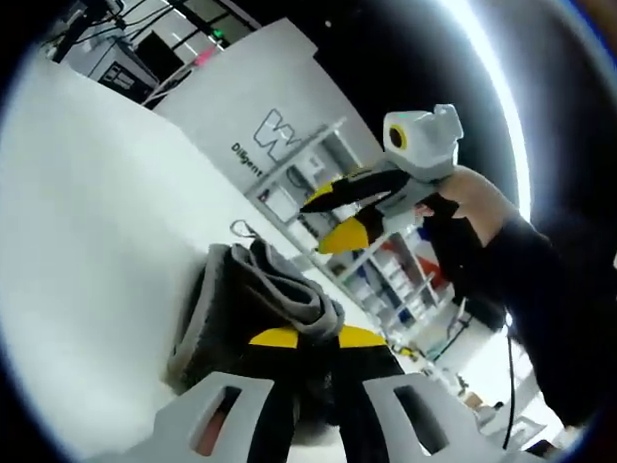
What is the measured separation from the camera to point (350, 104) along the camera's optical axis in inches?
106.57

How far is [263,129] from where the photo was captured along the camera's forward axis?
2.471 meters

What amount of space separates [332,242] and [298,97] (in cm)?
288.0

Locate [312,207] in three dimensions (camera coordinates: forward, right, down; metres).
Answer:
(0.265, 0.005, -0.030)

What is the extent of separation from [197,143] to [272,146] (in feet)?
3.233

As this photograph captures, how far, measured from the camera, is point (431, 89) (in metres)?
1.686

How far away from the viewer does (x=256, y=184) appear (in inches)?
105.80

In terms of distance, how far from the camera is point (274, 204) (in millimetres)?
2463

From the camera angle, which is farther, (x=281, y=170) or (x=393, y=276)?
(x=393, y=276)

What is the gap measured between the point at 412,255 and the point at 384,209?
3324 millimetres

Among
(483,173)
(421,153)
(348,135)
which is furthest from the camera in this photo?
(348,135)

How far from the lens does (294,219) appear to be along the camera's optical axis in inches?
105.60

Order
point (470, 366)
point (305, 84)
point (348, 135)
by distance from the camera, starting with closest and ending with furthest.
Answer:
point (305, 84) < point (348, 135) < point (470, 366)

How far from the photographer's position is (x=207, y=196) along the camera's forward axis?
0.433 m

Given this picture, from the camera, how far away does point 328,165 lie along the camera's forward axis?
9.377 ft

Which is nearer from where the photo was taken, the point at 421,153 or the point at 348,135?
the point at 421,153

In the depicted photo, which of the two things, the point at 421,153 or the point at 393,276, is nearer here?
the point at 421,153

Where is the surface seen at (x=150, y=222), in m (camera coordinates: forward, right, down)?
(0.173, -0.162, -0.009)

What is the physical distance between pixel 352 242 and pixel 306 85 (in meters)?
2.982

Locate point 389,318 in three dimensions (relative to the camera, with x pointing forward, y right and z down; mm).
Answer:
(3644, 1554, 1684)

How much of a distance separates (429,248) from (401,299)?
1.605m

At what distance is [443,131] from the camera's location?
17.4 cm

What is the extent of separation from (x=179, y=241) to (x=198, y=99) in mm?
2725
